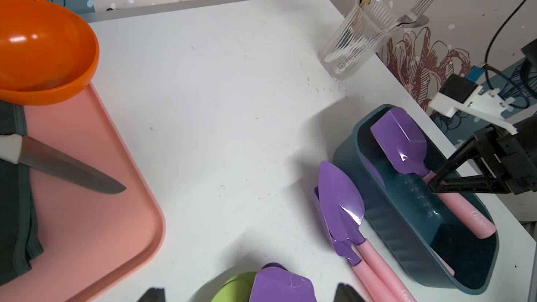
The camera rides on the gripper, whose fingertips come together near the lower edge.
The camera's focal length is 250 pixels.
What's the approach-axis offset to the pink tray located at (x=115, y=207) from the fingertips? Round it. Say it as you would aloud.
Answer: five inches
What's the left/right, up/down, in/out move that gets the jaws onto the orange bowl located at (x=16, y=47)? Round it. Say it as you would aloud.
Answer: left: nine inches, up: three inches, forward: eight inches
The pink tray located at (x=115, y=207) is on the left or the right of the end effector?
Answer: left
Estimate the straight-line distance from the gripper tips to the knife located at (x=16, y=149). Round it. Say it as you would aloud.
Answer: ten inches
